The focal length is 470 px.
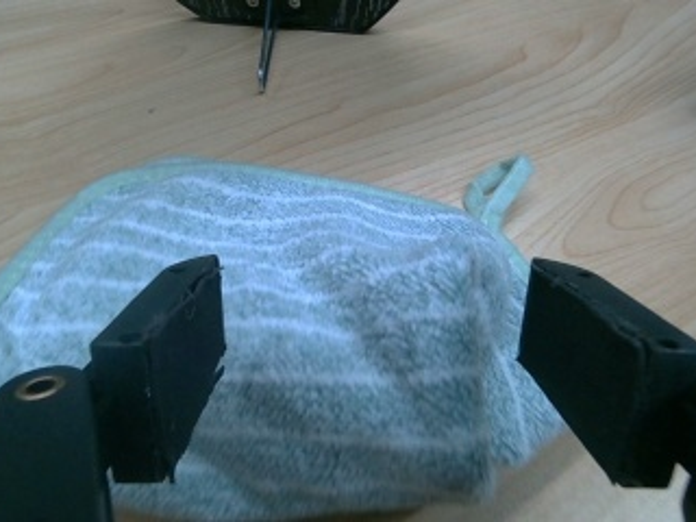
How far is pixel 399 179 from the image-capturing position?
0.705 feet

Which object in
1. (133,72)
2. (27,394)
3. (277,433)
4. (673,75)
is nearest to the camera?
(27,394)

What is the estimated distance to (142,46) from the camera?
0.883 feet

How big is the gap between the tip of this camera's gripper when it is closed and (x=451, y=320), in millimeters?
25

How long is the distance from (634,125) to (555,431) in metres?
0.186

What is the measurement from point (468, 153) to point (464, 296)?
0.124 m

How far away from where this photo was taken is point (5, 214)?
18.7 centimetres

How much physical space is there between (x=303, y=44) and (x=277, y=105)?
64mm

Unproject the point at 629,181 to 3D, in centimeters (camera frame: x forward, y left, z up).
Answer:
(22.5, -13.1, 3.7)

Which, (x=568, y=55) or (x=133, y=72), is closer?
(x=133, y=72)

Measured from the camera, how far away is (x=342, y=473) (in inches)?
4.79

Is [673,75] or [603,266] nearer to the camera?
[603,266]

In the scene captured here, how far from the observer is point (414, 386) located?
0.123 meters

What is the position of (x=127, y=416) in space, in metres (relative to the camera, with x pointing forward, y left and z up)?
(0.065, 0.031, -0.022)

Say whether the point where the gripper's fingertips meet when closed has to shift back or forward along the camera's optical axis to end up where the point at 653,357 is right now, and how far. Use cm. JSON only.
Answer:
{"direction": "back", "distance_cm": 4.9}

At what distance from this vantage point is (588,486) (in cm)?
14.0

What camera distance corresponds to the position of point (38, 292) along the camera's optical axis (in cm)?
14.9

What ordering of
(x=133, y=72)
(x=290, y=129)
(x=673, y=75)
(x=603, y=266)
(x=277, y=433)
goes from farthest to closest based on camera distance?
1. (x=673, y=75)
2. (x=133, y=72)
3. (x=290, y=129)
4. (x=603, y=266)
5. (x=277, y=433)

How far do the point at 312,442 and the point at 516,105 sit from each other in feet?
0.701

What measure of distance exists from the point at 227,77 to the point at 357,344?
0.192m

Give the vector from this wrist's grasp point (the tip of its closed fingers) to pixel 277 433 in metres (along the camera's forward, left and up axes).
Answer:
(0.007, 0.023, -0.037)

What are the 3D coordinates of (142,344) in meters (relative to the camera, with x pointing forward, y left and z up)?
(0.063, 0.028, -0.011)

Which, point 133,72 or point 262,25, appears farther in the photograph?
point 262,25

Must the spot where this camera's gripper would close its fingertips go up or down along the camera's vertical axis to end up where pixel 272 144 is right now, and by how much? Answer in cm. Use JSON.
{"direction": "up", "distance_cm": 6.3}

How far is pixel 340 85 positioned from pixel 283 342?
0.180 m

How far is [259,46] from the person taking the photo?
278 mm

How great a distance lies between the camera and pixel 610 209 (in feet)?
0.695
